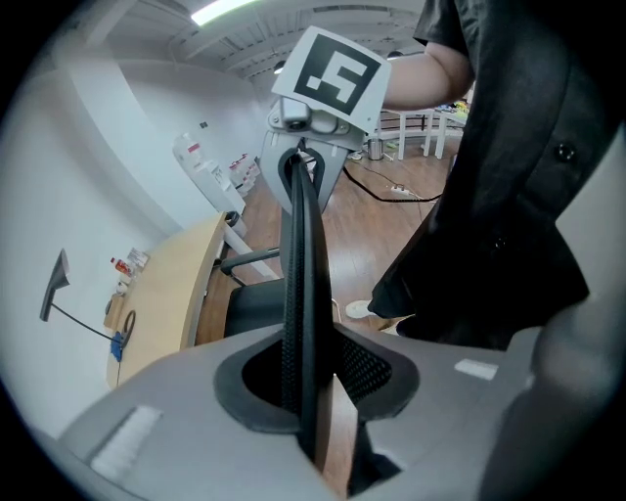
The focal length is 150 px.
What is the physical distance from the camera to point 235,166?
224.9 centimetres

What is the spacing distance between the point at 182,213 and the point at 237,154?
8.024 ft

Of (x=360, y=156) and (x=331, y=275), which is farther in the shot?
(x=360, y=156)

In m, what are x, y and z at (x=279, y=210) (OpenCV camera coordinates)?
(-0.437, -0.500, 1.862)

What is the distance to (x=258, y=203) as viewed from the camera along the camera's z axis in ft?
7.027

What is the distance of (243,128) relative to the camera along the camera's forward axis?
3.079m

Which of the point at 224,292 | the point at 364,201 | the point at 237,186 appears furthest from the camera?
the point at 237,186

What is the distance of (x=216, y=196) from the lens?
1.705m

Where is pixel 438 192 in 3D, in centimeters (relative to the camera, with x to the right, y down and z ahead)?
(146.0, -65.6, 132.2)

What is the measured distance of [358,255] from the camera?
1.175 m

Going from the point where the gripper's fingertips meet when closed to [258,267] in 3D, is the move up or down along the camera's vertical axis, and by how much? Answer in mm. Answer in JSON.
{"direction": "down", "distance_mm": 78}

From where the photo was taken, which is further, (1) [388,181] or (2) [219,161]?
(2) [219,161]

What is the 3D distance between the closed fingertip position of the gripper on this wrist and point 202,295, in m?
0.553

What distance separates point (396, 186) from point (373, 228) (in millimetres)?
751

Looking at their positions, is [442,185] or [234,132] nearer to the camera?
[442,185]

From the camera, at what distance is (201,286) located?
443mm

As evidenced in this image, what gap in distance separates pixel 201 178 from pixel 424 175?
9.371 ft

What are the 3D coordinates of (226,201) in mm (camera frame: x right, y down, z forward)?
(-1181, -657, 1790)

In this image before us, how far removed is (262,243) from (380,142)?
2.242m

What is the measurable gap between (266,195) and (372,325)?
88.07 inches

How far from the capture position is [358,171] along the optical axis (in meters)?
1.899

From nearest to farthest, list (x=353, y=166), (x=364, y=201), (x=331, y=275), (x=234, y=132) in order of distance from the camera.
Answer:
(x=331, y=275) < (x=364, y=201) < (x=353, y=166) < (x=234, y=132)

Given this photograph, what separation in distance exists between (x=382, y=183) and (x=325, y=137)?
185.7cm

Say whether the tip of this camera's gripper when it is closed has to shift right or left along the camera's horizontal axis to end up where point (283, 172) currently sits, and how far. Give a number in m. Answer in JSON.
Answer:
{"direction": "left", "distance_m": 0.040}

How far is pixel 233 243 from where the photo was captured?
2.449 ft

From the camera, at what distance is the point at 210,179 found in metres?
1.523

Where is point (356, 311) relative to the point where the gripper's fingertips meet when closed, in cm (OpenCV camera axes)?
(29.3, 37.8, 82.3)
